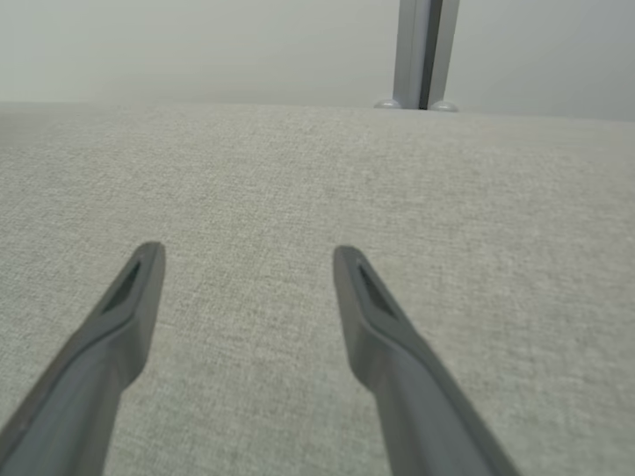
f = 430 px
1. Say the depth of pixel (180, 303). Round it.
6in
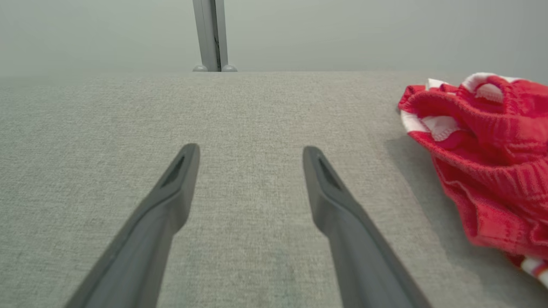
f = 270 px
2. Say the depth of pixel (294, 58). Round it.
24in
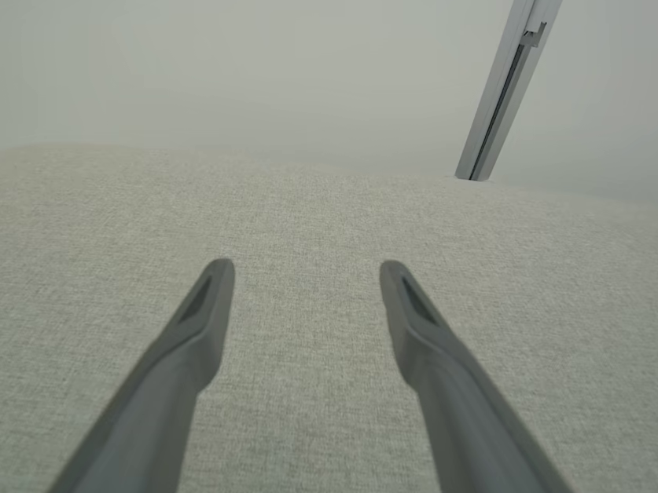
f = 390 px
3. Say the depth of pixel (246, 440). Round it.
6in
